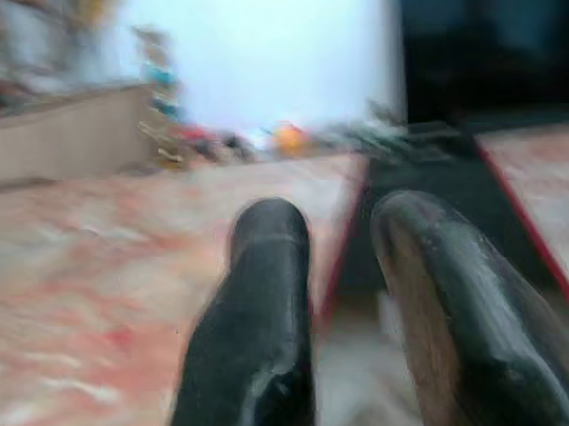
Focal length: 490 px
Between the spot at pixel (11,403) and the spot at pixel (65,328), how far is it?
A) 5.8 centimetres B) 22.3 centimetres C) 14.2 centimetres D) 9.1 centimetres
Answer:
D
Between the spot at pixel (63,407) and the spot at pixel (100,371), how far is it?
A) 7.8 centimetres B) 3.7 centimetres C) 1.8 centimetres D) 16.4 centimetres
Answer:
B
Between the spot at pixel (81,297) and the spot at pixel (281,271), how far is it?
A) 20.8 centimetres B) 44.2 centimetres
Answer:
B
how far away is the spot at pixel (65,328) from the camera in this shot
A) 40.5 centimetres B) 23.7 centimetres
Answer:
A
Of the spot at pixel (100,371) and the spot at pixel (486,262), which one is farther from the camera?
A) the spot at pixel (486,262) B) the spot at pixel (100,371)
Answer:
B
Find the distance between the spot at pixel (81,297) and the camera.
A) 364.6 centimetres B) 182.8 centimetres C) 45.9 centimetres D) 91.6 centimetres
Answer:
C
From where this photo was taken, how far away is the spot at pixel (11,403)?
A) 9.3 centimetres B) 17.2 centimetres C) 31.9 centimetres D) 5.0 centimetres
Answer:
C
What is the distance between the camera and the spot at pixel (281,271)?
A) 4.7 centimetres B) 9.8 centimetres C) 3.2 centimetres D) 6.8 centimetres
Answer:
D
